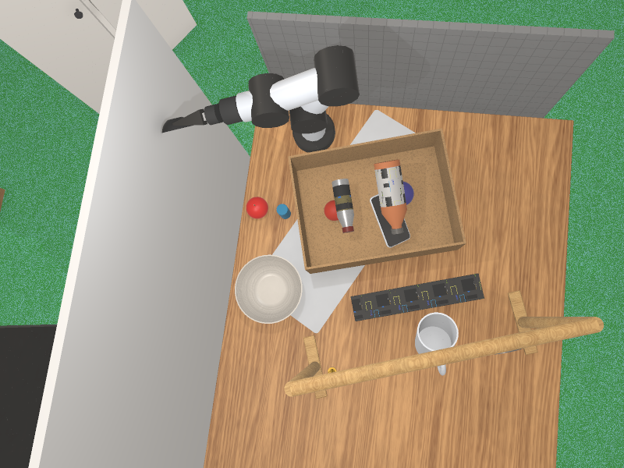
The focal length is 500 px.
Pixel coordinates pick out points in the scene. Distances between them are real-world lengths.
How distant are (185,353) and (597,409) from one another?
157.3cm

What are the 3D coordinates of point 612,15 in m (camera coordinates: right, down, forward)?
(1.311, -0.954, 2.176)

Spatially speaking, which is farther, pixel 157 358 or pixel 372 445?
pixel 157 358

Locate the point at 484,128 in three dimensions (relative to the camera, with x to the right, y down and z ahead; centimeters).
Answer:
(47.7, -29.2, 137.9)

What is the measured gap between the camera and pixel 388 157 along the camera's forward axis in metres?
1.391

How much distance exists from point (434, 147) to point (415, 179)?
10.5 centimetres

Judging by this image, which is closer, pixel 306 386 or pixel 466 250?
pixel 306 386

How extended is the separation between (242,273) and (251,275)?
3.0cm

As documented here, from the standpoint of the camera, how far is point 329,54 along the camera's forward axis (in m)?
1.072

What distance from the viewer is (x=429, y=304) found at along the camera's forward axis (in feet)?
3.707

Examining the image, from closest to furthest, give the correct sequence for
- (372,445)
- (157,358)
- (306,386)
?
(306,386), (372,445), (157,358)

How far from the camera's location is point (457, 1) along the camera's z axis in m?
2.265

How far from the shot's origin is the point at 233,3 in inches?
94.01

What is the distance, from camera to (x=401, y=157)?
1.387m

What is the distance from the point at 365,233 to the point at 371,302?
269 mm

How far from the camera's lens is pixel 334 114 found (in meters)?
1.433

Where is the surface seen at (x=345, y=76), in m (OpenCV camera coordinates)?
(0.071, -0.337, 1.065)

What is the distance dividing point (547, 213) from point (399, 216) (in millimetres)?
410

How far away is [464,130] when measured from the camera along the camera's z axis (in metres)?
1.384

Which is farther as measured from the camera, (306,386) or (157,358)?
(157,358)

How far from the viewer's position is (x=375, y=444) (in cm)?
127.6

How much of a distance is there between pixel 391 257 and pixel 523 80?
66.6cm

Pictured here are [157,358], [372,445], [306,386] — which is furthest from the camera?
[157,358]
